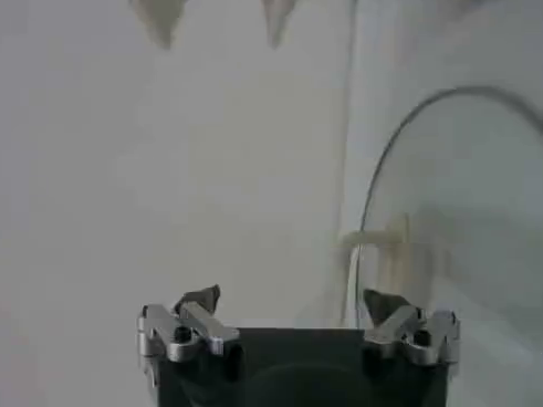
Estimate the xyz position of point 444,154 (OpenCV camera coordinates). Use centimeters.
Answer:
(11.7, -3.3, 24.6)

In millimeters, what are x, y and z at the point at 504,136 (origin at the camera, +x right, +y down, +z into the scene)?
(122, -35, 188)

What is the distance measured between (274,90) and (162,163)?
0.182 metres

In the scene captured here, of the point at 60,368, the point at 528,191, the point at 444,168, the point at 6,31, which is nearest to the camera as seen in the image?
the point at 528,191

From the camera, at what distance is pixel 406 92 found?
0.310 metres

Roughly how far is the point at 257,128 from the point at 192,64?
0.392 ft

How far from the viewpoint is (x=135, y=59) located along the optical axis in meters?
0.480

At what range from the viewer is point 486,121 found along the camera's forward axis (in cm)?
20.3

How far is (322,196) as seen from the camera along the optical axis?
511 millimetres

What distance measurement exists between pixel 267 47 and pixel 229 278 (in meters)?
0.320

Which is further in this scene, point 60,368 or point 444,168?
point 60,368

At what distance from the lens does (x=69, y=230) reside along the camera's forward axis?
501 millimetres

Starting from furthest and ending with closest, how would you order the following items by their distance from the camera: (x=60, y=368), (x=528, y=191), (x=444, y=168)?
1. (x=60, y=368)
2. (x=444, y=168)
3. (x=528, y=191)

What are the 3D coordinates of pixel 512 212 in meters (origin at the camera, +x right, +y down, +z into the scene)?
(0.121, 0.005, 0.182)

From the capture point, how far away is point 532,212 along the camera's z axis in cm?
16.9

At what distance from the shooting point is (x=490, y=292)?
0.644ft

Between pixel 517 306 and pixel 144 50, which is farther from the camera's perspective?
pixel 144 50

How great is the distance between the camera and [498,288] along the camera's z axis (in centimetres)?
19.0

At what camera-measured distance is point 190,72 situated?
48.6cm

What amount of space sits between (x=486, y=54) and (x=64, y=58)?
486 millimetres

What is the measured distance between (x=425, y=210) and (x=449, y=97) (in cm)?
8.1

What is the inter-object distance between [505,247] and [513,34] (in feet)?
0.359
